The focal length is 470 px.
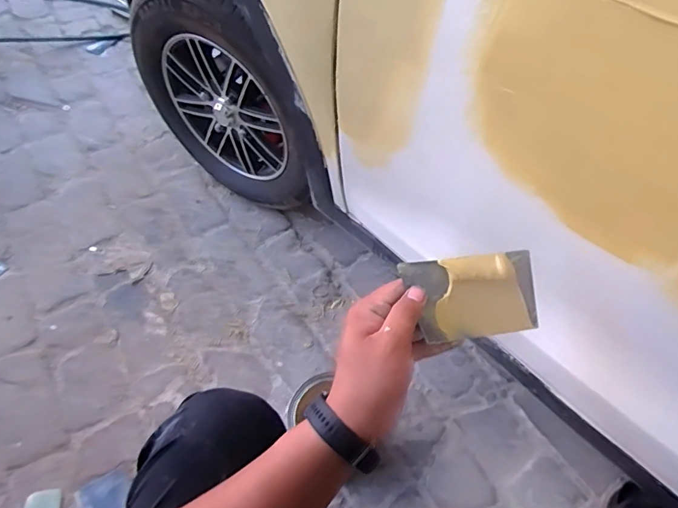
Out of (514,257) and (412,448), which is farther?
(412,448)

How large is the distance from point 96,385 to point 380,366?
807 millimetres

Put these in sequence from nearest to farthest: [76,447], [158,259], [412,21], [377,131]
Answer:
[412,21] → [377,131] → [76,447] → [158,259]

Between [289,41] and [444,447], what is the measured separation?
761 mm

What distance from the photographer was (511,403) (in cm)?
95.6

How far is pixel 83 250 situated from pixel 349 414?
100.3cm

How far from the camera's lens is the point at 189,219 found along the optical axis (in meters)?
1.21

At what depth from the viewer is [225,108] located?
1025 millimetres

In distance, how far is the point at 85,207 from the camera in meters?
1.23

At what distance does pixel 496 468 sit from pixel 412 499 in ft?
0.55

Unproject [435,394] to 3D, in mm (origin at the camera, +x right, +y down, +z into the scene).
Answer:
(199, 289, 963)

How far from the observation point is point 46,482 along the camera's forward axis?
86.0cm

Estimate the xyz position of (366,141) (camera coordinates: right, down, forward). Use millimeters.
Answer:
(42, -168, 702)

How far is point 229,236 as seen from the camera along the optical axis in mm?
1193

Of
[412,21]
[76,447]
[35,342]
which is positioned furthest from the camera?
[35,342]

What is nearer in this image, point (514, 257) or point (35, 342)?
point (514, 257)

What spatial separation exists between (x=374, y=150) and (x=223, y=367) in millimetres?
568

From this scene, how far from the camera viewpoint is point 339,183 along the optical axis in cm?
81.6

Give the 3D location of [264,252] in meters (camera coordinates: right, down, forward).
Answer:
(-0.186, -0.004, 1.172)

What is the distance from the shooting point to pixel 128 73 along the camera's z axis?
1.56 meters

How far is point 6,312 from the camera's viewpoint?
1.05 metres

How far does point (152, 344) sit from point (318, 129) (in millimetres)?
609
